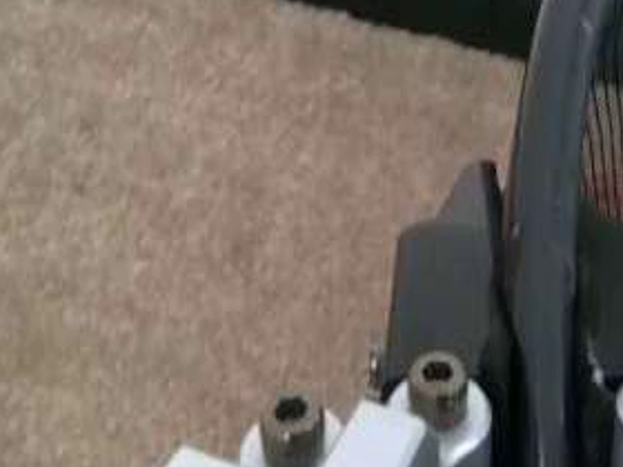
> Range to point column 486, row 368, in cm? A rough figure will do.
9
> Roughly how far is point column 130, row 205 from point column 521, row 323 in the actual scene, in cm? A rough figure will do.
29
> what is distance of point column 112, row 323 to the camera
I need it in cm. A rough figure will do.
35
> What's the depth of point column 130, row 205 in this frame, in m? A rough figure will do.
0.37
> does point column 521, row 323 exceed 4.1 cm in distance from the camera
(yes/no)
Yes.
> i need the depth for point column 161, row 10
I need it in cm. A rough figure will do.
41
